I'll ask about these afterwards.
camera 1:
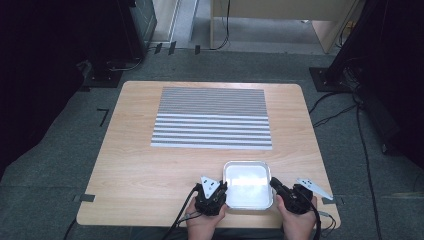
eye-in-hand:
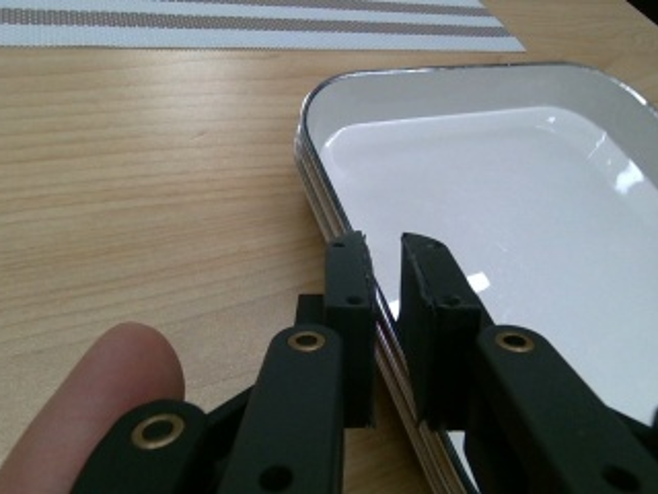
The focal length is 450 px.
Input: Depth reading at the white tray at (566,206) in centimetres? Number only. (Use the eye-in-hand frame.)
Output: 17.0
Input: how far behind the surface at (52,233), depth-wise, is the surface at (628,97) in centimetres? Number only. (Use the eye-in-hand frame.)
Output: 4.9
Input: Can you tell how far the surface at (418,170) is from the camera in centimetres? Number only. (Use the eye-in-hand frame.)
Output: 16.6
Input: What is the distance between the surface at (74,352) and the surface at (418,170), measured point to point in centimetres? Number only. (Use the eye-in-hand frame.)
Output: 12.4
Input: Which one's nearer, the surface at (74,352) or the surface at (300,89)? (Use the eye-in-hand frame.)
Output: surface at (74,352)
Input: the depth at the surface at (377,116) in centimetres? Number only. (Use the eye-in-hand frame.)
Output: 17.3
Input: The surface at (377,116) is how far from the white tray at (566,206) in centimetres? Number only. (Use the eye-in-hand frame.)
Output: 8.2
